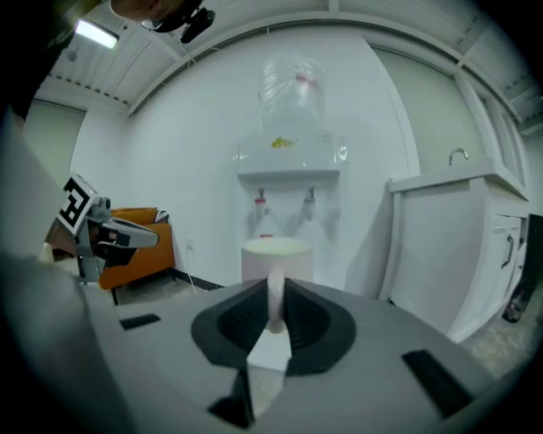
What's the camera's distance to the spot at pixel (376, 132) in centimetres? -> 53.9
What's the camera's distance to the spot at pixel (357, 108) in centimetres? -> 55.2
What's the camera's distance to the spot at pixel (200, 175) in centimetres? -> 83.9
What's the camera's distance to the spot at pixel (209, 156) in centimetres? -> 81.2
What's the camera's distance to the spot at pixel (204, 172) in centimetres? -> 83.1
